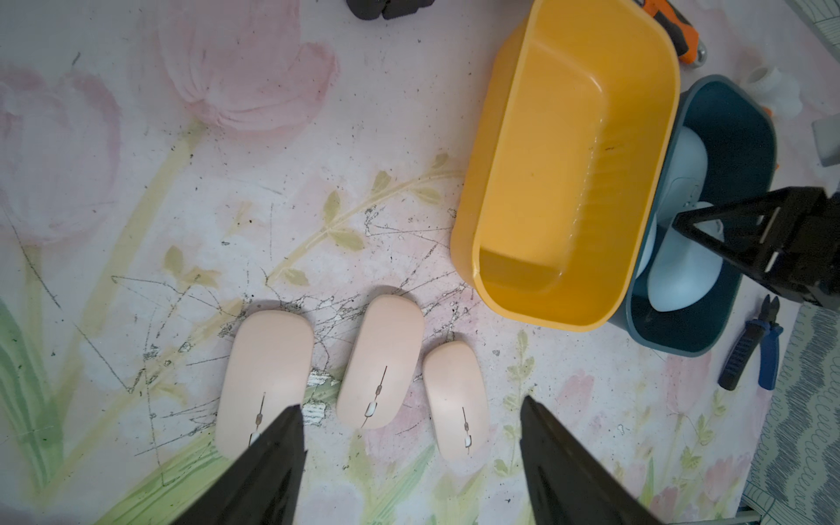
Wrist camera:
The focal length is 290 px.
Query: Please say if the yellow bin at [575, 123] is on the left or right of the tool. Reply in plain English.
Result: From what I can see, right.
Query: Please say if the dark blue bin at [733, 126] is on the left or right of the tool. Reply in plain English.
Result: From what I can see, right.
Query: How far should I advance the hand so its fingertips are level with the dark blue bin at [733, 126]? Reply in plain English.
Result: About 0.273 m, forward only.
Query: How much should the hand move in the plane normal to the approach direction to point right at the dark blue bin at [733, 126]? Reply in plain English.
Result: Move 0.339 m to the right and 0.062 m up.
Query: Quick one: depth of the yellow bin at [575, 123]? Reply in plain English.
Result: Its depth is about 0.296 m.
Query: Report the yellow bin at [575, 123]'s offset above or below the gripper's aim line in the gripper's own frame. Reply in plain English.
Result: The up/down offset of the yellow bin at [575, 123] from the tool axis, in the tool frame, is 0.066 m up.
